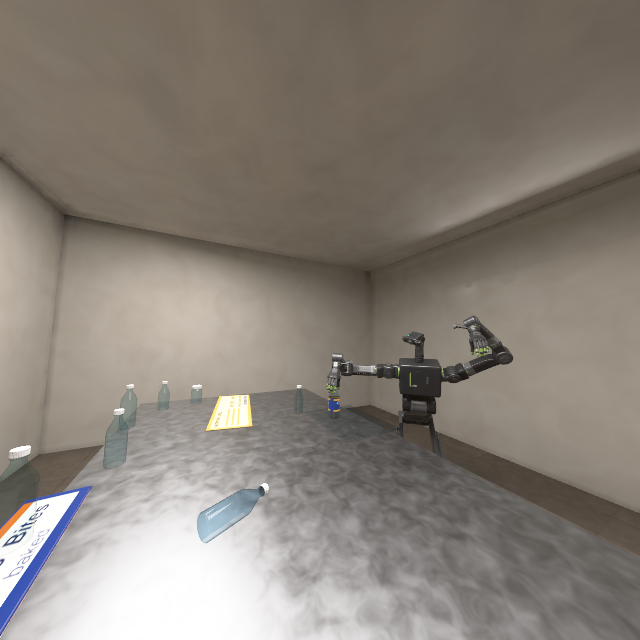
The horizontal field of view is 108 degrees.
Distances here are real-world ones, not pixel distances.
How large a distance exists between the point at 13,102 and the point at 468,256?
3939mm

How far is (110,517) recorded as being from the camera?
64.1 cm

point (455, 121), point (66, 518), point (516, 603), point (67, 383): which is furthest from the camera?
point (67, 383)

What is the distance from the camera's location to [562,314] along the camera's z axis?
2.08 m

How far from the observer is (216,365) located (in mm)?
3145

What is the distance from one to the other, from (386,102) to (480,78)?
0.46 meters

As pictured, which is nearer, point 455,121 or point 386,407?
point 455,121

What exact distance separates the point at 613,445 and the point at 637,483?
248mm

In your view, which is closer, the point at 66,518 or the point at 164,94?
the point at 66,518

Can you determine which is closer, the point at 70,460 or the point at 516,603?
the point at 516,603

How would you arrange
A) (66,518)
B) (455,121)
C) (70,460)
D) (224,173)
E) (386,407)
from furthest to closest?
(386,407) > (70,460) > (224,173) > (455,121) > (66,518)

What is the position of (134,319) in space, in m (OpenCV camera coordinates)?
(-2.234, -0.006, 2.765)

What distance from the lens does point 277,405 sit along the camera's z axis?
67.88 inches

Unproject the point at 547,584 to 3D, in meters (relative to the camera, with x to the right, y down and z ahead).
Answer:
(0.479, 0.557, 0.483)

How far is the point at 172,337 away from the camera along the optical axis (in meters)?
2.93

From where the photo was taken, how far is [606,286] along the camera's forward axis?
6.097 ft

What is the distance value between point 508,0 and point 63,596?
221.0cm

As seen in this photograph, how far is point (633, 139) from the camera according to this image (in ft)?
4.89

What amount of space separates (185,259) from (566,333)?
13.831 ft

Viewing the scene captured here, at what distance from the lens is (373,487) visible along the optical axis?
2.591 ft

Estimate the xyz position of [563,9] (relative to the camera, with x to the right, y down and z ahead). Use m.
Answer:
(0.970, -1.237, 0.914)

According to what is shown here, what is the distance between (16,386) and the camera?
2.00 metres

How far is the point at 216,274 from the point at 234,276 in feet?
0.78
